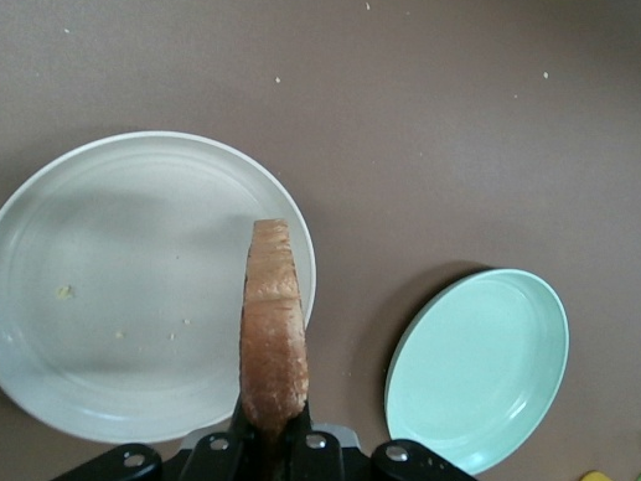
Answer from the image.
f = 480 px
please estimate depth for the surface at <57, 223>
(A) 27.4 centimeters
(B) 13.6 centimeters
A
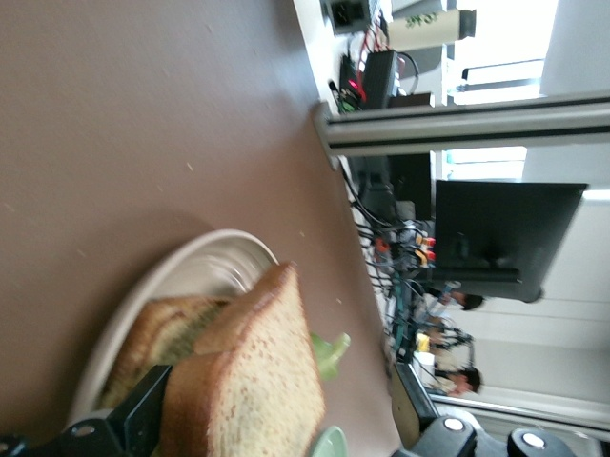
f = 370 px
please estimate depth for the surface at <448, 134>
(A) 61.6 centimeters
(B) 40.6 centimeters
B
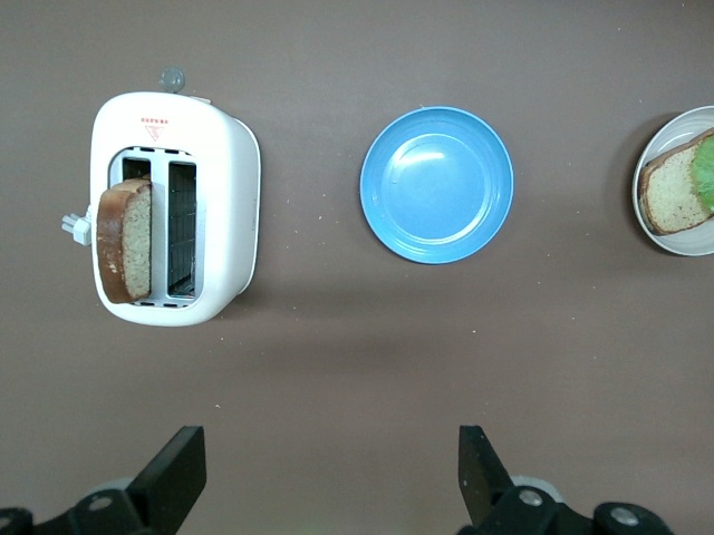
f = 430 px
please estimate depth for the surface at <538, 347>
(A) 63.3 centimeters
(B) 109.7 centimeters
A
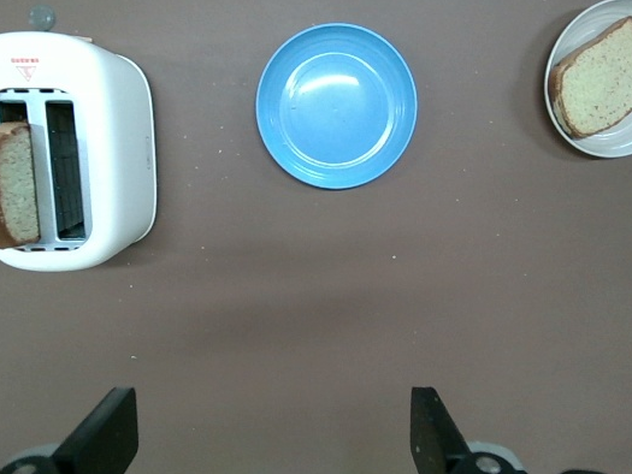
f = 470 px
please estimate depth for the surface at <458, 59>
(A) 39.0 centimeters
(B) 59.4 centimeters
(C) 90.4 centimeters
B
